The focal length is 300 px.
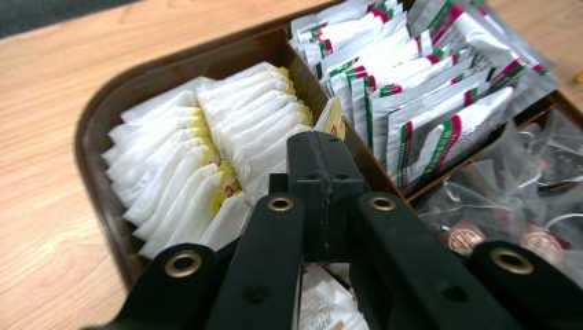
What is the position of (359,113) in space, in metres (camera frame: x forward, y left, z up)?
(0.177, -0.040, 0.031)

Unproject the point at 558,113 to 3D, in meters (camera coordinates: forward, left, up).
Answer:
(0.178, -0.161, 0.031)

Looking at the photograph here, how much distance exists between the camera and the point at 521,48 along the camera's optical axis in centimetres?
17.5

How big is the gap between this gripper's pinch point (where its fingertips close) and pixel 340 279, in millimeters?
72

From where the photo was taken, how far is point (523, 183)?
15.9 cm

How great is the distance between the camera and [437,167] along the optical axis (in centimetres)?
17.5

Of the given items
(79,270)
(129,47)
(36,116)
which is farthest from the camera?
(129,47)

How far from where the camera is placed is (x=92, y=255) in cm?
17.1

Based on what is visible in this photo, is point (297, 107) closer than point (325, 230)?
No

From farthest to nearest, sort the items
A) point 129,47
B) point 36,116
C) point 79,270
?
point 129,47 → point 36,116 → point 79,270

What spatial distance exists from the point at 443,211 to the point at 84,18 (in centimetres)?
29.9

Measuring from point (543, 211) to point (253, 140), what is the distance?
0.157 meters

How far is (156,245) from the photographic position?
13.9 centimetres

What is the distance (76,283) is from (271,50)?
0.177 meters

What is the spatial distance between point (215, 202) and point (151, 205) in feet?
0.100

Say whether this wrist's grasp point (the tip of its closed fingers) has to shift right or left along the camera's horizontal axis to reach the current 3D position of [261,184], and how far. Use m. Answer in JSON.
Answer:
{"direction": "left", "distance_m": 0.026}

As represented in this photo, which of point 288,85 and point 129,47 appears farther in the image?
point 129,47

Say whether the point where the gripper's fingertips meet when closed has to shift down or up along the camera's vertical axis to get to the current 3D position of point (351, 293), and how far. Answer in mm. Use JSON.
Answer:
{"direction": "down", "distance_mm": 60}

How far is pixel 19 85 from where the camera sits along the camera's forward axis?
209mm

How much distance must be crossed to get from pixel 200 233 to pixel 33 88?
0.173 meters

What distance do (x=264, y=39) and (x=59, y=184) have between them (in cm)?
15.6

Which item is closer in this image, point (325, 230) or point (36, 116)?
point (325, 230)

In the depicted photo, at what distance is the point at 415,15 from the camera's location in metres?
0.208

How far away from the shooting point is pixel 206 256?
2.46 inches

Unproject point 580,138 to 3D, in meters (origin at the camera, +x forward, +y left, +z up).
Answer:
(0.169, -0.165, 0.015)

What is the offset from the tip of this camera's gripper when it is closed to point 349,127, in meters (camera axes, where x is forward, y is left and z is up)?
(0.054, -0.022, 0.023)

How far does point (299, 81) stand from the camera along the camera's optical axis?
0.190m
